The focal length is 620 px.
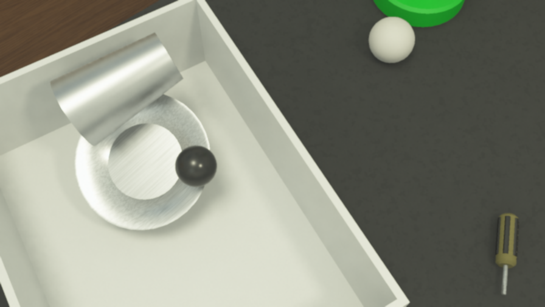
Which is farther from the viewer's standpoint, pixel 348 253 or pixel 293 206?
pixel 293 206

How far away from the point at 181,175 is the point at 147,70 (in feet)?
0.352

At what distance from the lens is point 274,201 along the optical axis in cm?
70.1

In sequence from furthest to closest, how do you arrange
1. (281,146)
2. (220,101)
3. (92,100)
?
(220,101) → (281,146) → (92,100)

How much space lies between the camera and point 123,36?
0.671m

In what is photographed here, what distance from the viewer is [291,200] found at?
2.303 ft

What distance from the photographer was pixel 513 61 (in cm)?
79.4

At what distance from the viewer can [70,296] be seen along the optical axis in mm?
650

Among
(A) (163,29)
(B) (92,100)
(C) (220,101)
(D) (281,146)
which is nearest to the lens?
(B) (92,100)

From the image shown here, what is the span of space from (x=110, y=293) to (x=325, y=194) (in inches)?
10.14

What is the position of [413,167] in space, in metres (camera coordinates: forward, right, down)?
(0.725, 0.167, 0.017)

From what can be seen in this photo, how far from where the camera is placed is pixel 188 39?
2.411 feet

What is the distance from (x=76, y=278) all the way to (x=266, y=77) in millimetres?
329

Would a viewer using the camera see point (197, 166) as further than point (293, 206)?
No

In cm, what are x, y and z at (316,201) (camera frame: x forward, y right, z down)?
(62.3, 4.5, 4.8)

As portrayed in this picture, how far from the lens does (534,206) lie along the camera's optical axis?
0.704m

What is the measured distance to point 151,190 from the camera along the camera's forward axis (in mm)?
661

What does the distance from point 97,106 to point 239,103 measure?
186 millimetres

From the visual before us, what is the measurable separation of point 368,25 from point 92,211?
1.391 feet

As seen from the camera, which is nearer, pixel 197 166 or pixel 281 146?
pixel 197 166

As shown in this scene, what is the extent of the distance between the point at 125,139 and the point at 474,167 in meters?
0.403

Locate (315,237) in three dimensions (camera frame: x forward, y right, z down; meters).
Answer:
(0.682, 0.048, 0.093)

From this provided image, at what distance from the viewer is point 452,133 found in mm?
746
